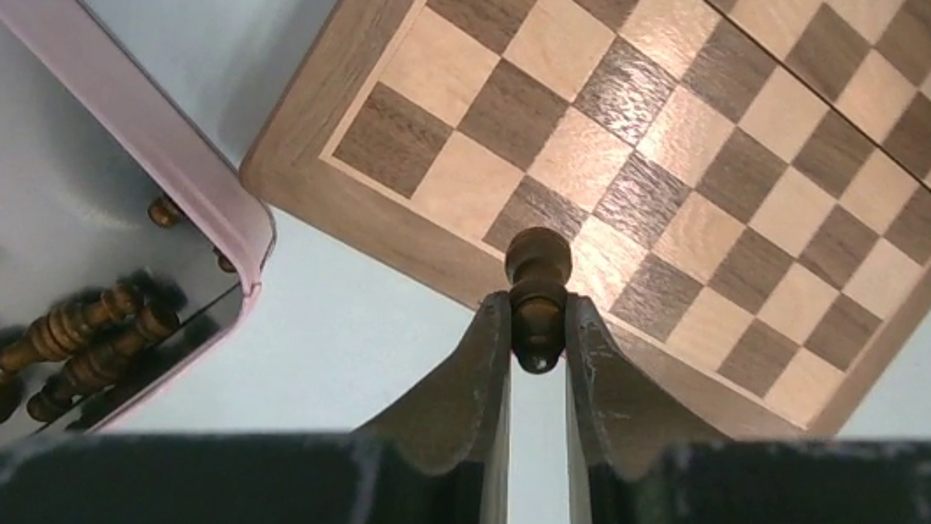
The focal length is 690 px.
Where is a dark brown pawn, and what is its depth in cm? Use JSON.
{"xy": [95, 368], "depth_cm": 23.2}
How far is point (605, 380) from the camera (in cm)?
9.5
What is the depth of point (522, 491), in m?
0.32
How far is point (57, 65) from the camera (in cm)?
17.5
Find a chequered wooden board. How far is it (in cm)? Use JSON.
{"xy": [561, 87], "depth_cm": 24.3}
